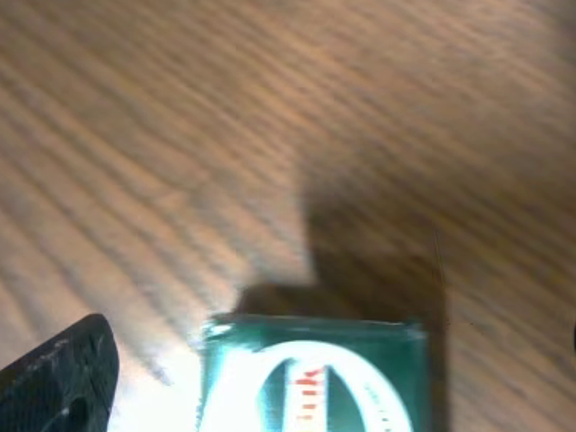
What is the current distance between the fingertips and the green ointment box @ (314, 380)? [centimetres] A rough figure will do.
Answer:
4
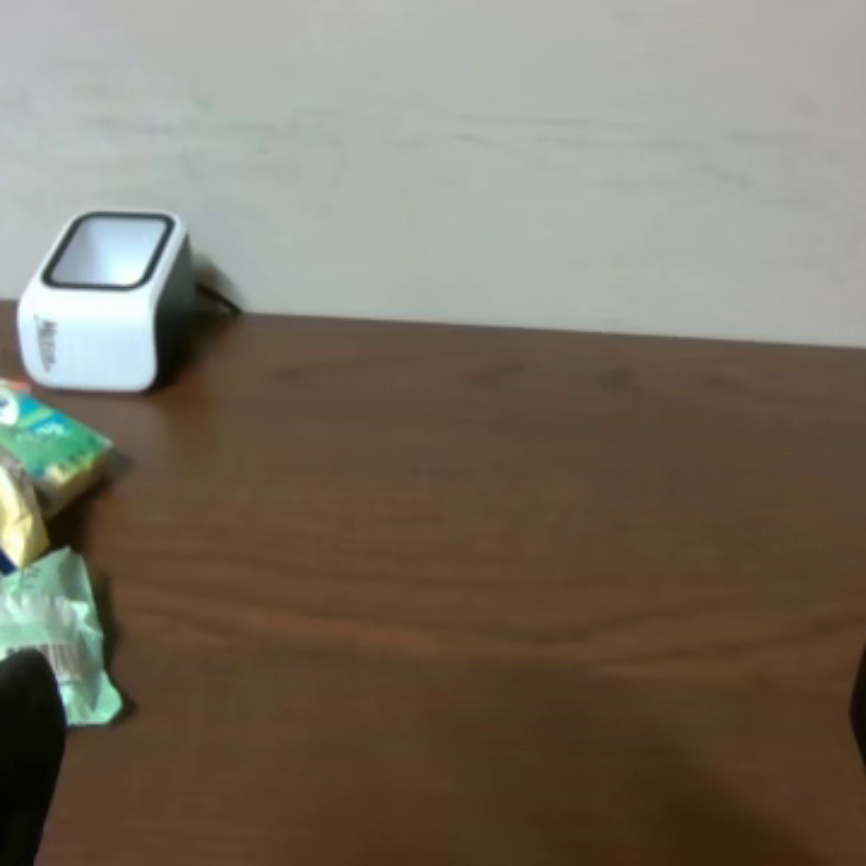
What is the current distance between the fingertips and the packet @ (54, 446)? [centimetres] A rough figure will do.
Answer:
35
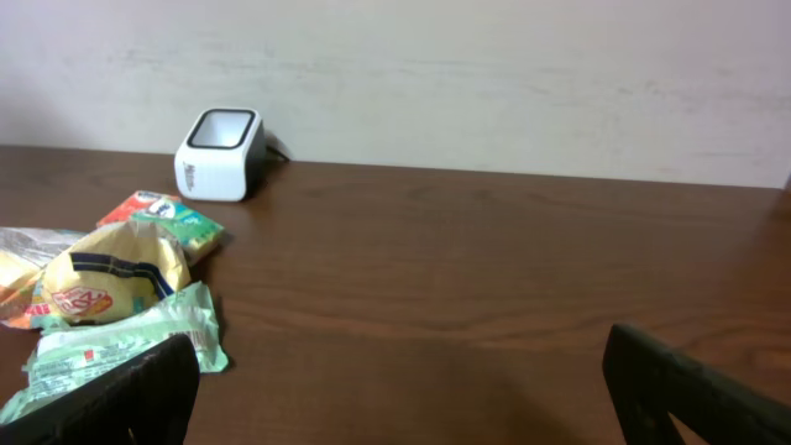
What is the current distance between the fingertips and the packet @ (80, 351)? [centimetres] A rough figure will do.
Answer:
27
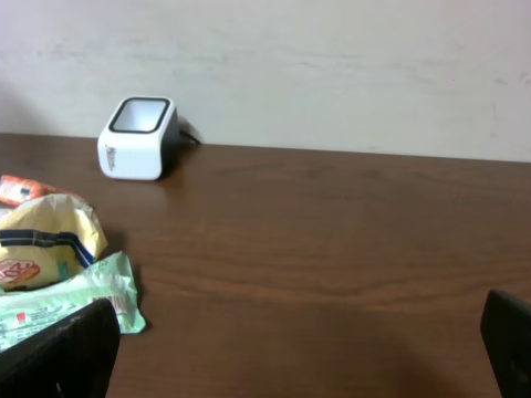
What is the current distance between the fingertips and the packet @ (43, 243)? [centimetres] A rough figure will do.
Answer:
28
